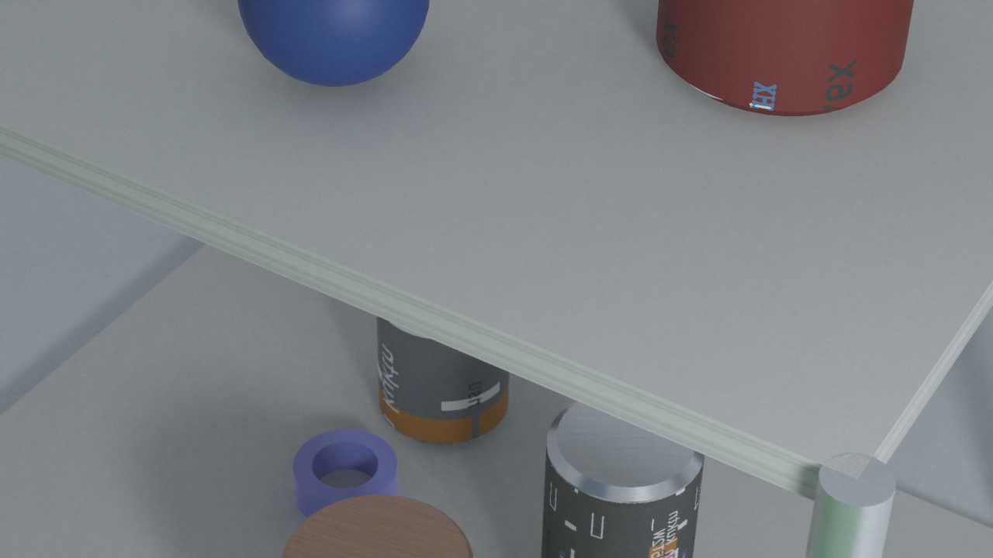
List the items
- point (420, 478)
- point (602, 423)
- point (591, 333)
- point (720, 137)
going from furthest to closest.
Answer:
point (420, 478) > point (602, 423) > point (720, 137) > point (591, 333)

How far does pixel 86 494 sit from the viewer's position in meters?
0.98

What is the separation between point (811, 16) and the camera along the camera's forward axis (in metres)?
0.67

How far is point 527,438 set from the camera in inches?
40.03

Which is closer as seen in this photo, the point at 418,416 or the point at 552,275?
the point at 552,275

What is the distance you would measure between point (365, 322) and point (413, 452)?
10.3 centimetres

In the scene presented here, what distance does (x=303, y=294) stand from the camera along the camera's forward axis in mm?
1101

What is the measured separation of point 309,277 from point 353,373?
407 mm

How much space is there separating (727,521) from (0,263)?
44.3 cm

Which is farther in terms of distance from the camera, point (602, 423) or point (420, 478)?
point (420, 478)

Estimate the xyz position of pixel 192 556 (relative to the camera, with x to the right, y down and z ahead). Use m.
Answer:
(-0.143, 0.130, 0.951)

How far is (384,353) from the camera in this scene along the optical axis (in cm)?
99.0

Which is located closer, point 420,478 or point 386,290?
point 386,290

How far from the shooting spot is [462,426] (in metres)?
1.00

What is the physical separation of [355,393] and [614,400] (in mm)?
452

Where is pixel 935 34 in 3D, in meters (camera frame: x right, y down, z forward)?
(0.162, -0.090, 0.748)

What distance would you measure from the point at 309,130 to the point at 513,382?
37.9cm

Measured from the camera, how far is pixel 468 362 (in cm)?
97.4

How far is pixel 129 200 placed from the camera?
677 millimetres

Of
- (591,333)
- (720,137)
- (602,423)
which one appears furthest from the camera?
(602,423)

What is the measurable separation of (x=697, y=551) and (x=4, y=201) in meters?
0.48

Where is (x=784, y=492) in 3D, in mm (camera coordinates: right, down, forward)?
(141, 105, 991)

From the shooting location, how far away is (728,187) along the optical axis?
671 millimetres
